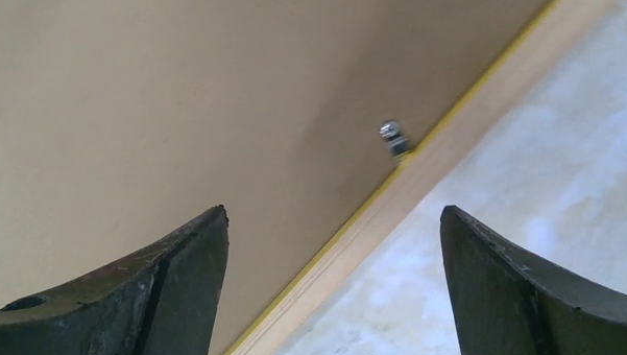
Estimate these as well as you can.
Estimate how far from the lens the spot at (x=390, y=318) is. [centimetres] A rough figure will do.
23 centimetres
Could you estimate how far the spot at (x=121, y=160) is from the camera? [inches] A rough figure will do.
9 inches
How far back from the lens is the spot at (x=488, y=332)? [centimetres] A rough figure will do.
10 centimetres
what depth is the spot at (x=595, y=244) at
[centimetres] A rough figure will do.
20 centimetres
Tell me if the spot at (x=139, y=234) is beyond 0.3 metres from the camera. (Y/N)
N
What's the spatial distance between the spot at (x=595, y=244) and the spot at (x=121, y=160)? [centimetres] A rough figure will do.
23 centimetres
